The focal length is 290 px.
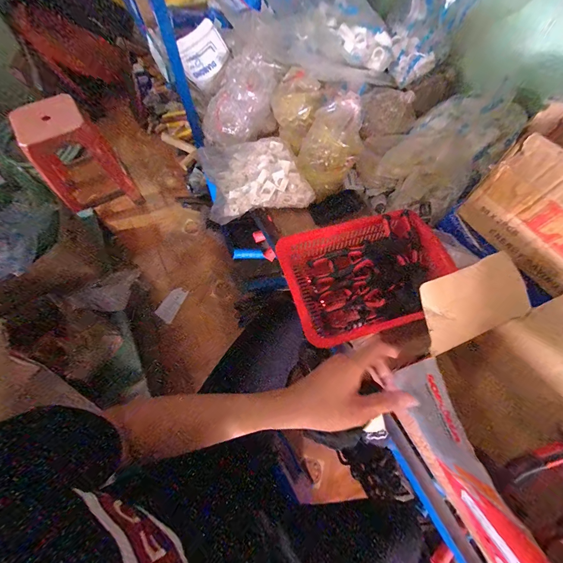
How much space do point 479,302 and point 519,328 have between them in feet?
0.315

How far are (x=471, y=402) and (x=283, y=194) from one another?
17.93 inches

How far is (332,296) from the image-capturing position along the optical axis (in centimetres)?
51.8

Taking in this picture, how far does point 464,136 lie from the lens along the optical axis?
1.621ft

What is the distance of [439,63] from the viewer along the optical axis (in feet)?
1.869

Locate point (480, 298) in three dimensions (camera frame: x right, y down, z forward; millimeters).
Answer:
(211, 18, 303)

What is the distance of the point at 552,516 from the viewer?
257 millimetres

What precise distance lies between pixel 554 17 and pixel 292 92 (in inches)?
16.65

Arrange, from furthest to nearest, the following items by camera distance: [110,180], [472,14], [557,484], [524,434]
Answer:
[110,180]
[472,14]
[524,434]
[557,484]

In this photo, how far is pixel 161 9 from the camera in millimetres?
576

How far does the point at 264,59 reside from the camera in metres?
0.591

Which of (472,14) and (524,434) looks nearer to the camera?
(524,434)

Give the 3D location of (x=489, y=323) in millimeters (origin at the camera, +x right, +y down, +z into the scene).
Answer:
(233, 47, 320)

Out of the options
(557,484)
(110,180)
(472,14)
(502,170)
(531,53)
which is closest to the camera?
(557,484)

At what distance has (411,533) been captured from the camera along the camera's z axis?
0.765 m

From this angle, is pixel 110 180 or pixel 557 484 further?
pixel 110 180

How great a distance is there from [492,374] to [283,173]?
0.462 meters

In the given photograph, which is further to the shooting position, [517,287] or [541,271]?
[541,271]

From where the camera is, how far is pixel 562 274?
389 mm

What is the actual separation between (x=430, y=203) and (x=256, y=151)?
1.176ft

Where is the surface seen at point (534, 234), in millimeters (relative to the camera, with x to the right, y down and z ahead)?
(350, -65, 395)

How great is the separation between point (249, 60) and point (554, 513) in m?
0.825

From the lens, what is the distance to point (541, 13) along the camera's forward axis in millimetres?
447
